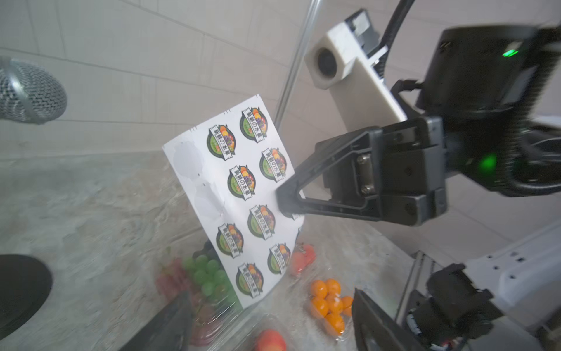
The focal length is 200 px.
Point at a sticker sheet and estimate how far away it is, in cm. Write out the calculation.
Location: (228, 158)
Edge pixels: (209, 119), (286, 269)
Size in pixels = √((286 − 209)² + (269 − 119)²) = 169 px
Actual size ≈ 11.9 cm
Distance = focal length × actual size / size in pixels = 200 × 11.9 / 169 = 14.1 cm
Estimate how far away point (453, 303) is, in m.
0.32
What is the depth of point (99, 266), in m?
0.29
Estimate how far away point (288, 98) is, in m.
0.83
